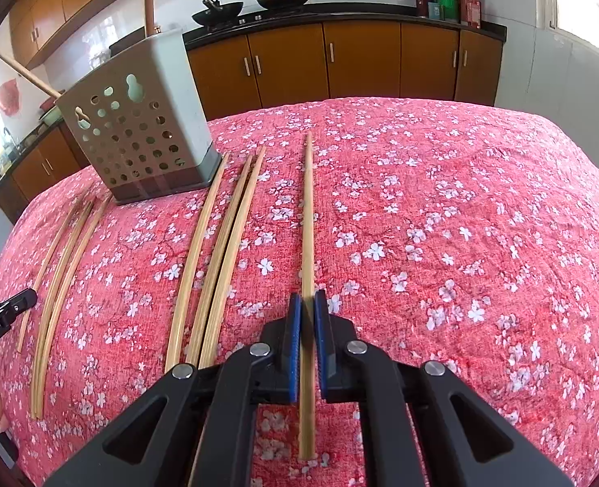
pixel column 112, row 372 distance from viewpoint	11.0 centimetres
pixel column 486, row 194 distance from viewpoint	16.2 centimetres
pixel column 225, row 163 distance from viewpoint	22.4 centimetres
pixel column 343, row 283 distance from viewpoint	13.4 centimetres
